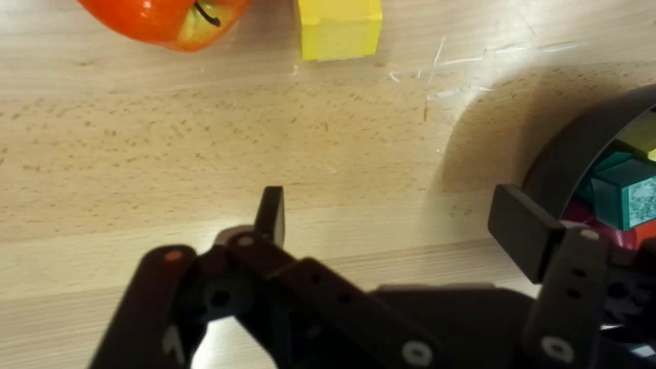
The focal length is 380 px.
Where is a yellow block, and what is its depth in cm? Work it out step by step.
Pixel: (340, 22)
Opposite edges: (301, 29), (380, 29)
Size in pixels = 380 − 301 = 79 px
Real size ≈ 4.0 cm
Distance from the camera = focal length × real size / size in pixels = 380 × 4.0 / 79 = 19.2 cm
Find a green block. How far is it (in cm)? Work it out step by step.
Pixel: (622, 183)
Opposite edges: (623, 162), (623, 229)
Size in pixels = 229 − 162 = 67 px
Real size ≈ 4.1 cm
Distance from the camera = focal length × real size / size in pixels = 380 × 4.1 / 67 = 23.3 cm
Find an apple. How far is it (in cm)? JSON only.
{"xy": [181, 24], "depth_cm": 15.7}
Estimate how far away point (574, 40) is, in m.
0.247
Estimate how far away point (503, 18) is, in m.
0.234
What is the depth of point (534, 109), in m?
0.261
